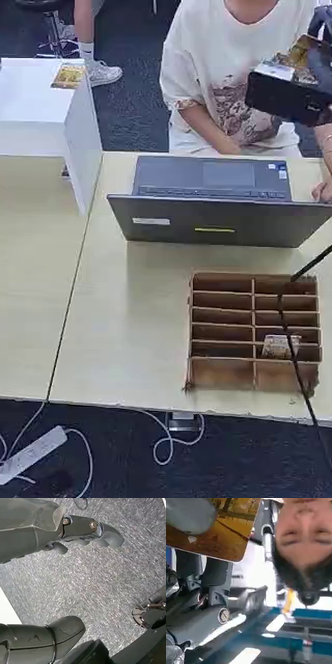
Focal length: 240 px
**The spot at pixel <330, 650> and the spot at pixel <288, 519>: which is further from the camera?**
the spot at pixel <330, 650>

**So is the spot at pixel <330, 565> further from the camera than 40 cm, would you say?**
yes

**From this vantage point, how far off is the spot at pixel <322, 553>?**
roughly 56.2 cm

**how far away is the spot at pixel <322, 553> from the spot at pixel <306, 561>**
roughly 3.7 cm

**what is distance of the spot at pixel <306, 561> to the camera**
roughly 56.9 cm

